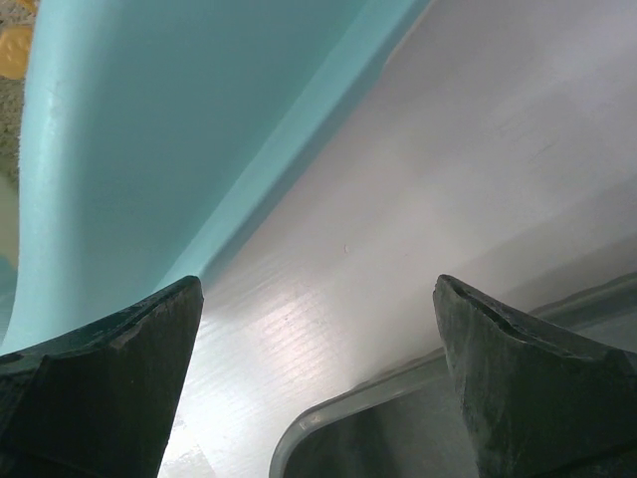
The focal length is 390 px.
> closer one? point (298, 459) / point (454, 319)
point (454, 319)
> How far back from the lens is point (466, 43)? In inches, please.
7.4 in
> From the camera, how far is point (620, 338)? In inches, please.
7.2 in
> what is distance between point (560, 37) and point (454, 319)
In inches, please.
5.6 in
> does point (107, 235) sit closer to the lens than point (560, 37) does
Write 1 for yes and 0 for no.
1
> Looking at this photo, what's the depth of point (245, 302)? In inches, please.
10.3 in
